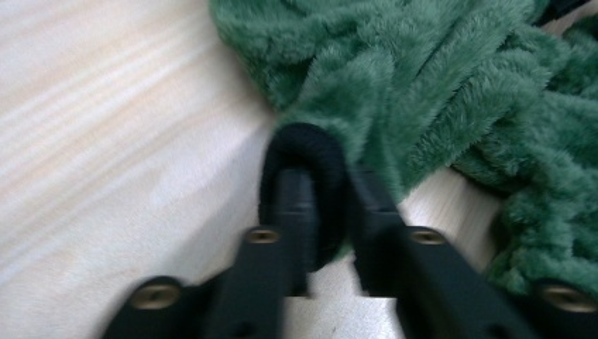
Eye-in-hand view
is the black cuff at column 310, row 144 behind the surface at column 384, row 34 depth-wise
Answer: No.
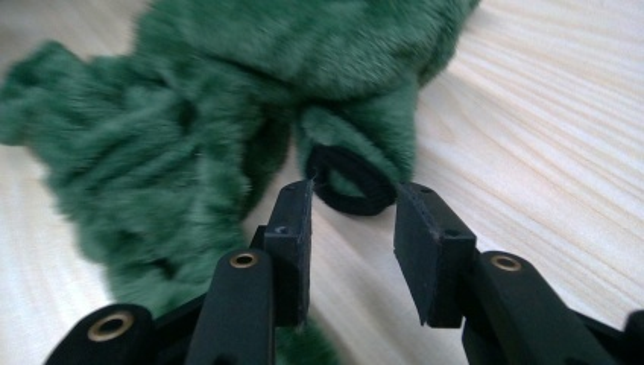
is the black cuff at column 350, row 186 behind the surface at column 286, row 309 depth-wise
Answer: Yes.
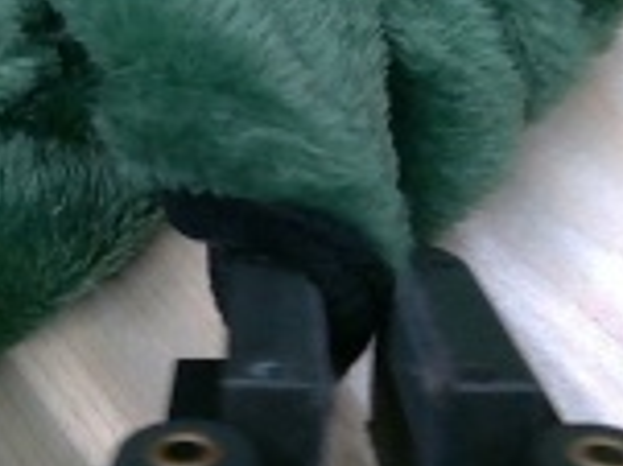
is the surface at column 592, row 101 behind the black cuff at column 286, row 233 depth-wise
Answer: Yes.
